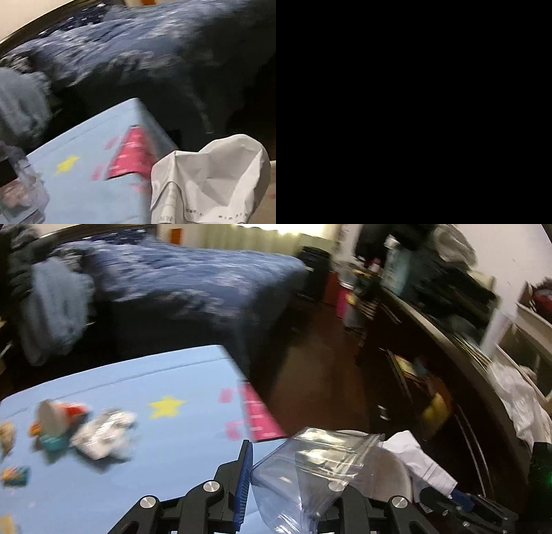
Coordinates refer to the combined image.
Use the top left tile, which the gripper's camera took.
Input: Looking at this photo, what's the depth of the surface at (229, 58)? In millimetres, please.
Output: 856
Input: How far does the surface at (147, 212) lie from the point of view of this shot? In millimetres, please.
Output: 230
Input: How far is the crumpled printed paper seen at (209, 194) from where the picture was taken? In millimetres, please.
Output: 124
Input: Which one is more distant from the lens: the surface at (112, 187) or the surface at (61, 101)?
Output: surface at (61, 101)
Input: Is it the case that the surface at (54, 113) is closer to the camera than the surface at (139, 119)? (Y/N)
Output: N.
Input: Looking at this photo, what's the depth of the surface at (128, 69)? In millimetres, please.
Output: 719
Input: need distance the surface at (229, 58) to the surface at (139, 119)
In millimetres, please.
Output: 575
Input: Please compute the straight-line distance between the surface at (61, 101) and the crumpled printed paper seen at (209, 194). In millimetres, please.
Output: 1023
